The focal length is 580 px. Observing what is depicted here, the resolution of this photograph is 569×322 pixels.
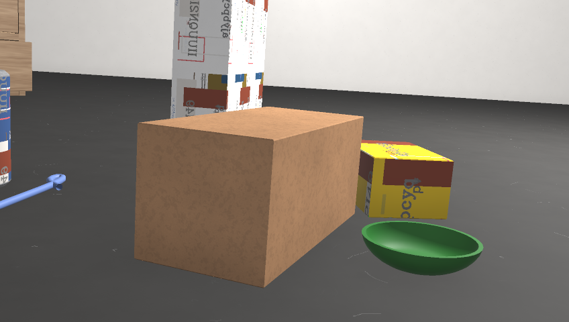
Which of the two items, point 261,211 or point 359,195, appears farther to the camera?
point 359,195

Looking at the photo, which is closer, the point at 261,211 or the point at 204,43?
the point at 261,211

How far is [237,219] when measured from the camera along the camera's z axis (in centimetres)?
36.0

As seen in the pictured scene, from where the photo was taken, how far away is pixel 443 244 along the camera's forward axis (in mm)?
442

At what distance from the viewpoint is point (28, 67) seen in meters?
1.411

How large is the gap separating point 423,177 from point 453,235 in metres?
0.111

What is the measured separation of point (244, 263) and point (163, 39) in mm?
2536

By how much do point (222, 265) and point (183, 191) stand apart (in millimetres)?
53

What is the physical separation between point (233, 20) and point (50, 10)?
2378 mm

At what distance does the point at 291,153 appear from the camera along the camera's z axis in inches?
14.69

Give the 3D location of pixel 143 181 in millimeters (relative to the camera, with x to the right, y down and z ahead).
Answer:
(-92, 13, 382)

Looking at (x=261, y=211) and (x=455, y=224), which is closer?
(x=261, y=211)

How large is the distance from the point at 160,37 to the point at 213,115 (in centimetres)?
242.4

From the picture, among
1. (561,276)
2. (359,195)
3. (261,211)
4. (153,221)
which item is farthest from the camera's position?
(359,195)

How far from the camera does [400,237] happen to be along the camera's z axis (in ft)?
1.479

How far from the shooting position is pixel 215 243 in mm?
368

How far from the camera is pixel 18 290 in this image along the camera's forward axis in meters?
0.333

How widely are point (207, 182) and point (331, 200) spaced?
0.138 meters

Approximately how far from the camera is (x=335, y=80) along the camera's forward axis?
290.9 centimetres

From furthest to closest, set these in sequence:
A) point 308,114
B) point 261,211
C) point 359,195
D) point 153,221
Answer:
point 359,195 > point 308,114 > point 153,221 > point 261,211

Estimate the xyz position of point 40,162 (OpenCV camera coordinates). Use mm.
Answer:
(-285, 2, 684)

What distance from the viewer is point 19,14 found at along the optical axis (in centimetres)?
144.6

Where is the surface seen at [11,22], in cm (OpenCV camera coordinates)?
(-66.4, -33.7, 142.2)
